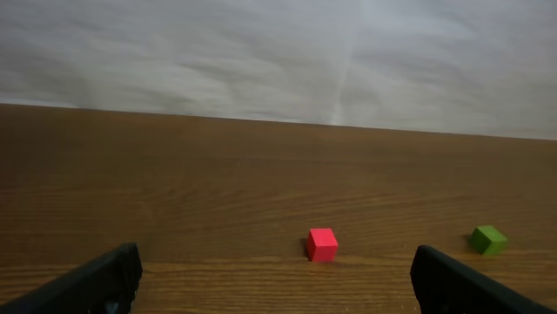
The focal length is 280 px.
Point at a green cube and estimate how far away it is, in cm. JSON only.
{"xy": [489, 240], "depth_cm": 35.4}
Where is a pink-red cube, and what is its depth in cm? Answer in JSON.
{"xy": [322, 244], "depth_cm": 31.0}
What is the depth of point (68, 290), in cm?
6.9
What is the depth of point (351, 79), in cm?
62.9
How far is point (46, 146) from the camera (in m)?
0.452
